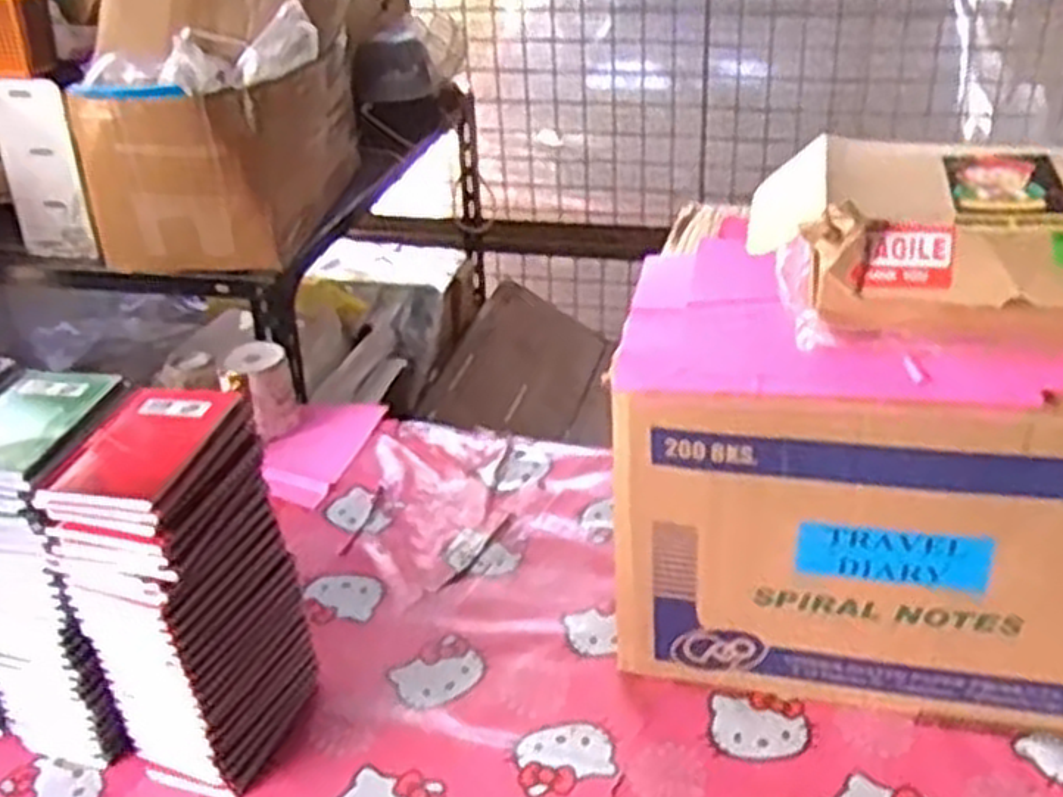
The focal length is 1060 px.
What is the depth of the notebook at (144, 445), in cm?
73.8
